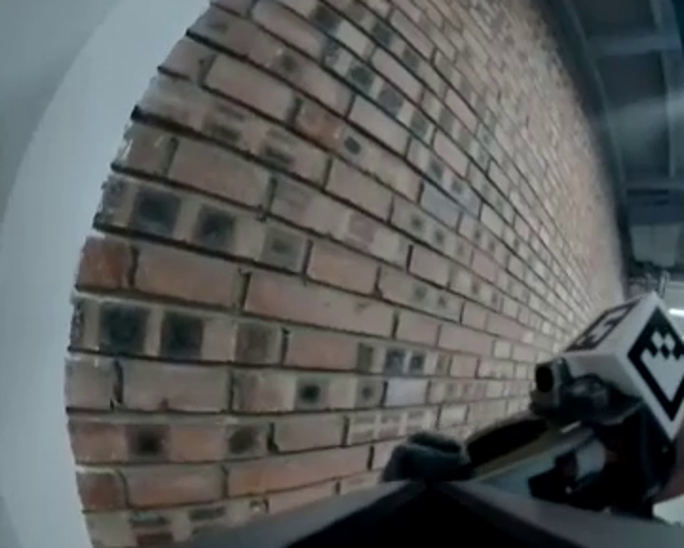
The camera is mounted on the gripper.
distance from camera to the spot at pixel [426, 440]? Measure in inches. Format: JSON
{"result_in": 5.0}
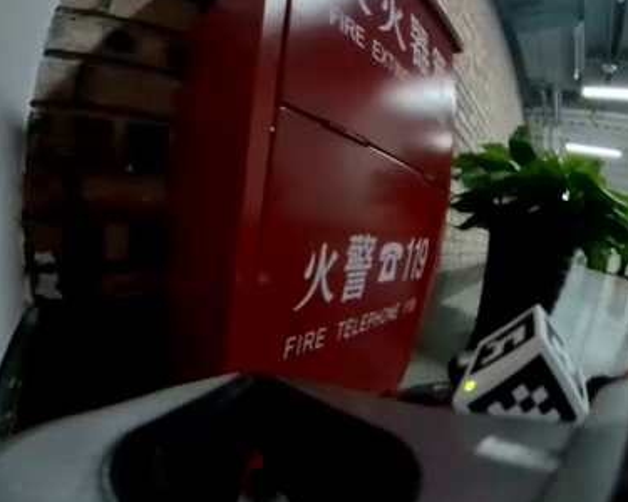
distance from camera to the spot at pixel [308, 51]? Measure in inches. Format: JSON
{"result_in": 5.6}
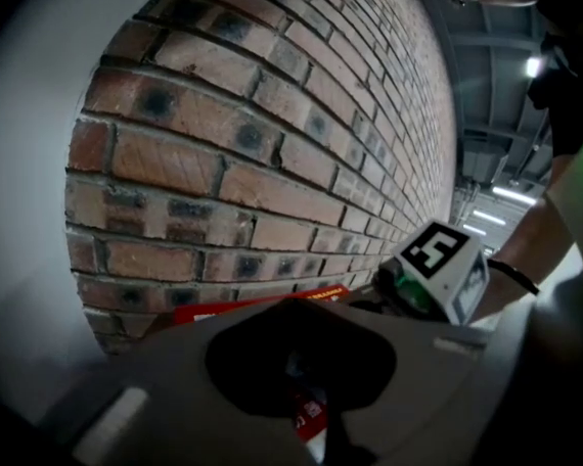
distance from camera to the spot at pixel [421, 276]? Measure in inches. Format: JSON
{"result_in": 4.1}
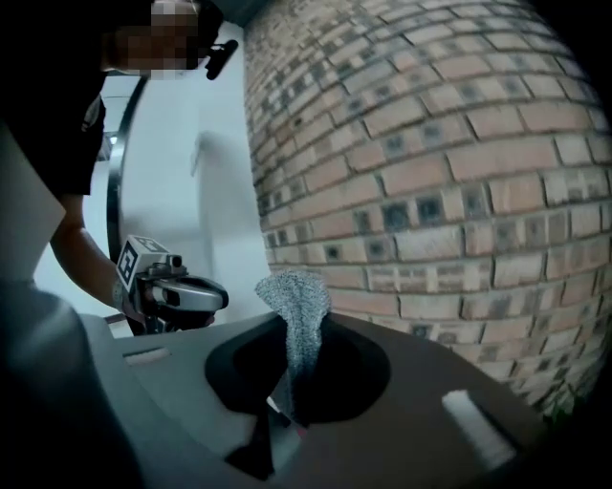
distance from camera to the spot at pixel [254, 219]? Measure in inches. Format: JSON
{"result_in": 20.4}
